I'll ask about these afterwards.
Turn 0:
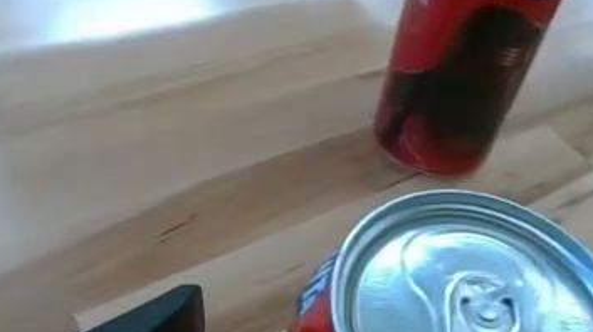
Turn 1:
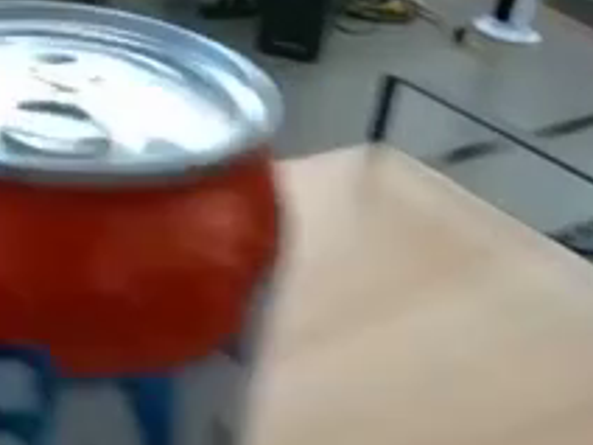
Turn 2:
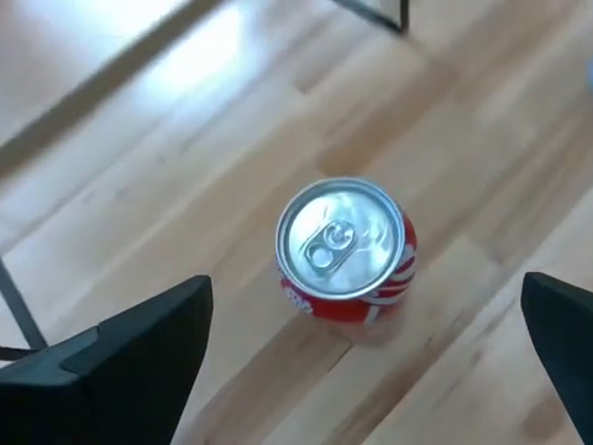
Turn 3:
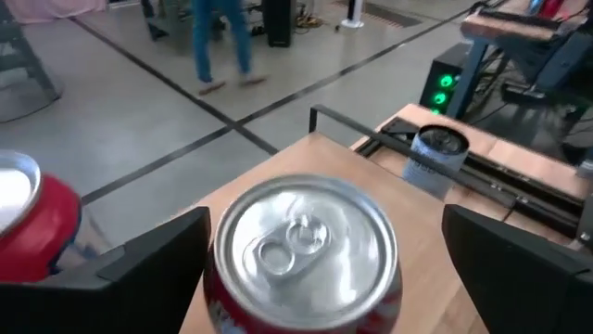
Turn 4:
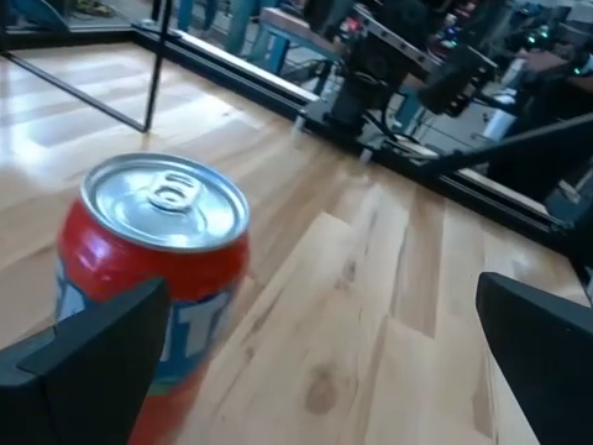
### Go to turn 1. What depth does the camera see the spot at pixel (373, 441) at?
About 25.4 cm.

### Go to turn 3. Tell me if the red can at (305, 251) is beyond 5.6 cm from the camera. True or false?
True.

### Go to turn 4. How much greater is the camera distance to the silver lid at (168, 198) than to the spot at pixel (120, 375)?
About 5.3 cm.

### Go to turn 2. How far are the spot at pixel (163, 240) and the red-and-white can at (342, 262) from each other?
About 21.5 cm.

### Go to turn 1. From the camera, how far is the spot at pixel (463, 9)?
About 453.1 cm.

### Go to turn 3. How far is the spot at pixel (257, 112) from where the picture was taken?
About 226.3 cm.

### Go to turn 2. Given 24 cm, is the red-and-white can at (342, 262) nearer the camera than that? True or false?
True.

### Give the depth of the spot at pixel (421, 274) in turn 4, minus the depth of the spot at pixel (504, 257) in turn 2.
12.6 cm.

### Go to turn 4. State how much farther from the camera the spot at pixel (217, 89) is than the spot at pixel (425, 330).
About 27.5 cm.

